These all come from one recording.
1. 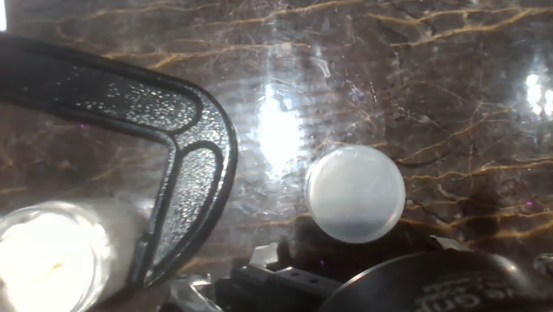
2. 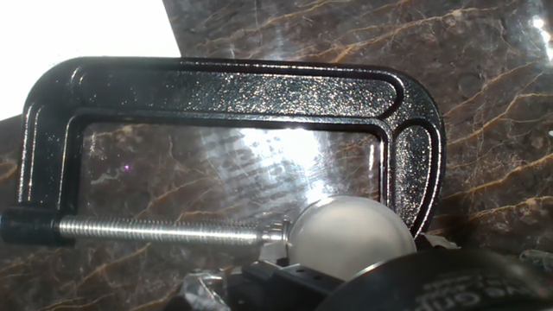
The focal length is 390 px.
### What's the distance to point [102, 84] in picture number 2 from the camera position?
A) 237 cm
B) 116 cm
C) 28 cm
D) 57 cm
C

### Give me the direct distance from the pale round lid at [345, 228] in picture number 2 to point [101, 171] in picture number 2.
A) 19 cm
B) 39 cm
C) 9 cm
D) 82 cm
A

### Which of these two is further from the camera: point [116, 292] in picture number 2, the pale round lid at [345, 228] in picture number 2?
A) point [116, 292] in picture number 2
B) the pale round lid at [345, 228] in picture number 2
A

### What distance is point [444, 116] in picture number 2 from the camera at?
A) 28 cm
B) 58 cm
A

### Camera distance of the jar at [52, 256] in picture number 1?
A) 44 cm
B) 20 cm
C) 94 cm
B

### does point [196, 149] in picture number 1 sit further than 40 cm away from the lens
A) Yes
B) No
B

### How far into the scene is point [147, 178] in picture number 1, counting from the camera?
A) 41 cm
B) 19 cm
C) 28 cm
C

